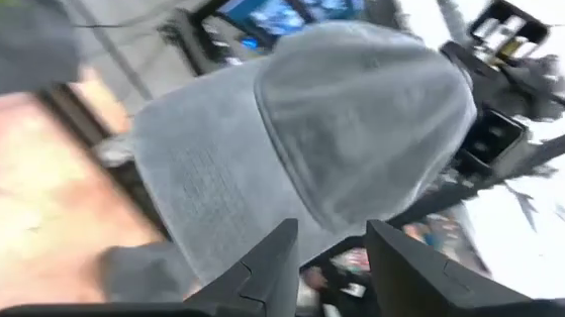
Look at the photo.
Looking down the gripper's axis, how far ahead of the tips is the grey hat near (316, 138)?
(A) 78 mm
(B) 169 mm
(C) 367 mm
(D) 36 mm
(A) 78 mm
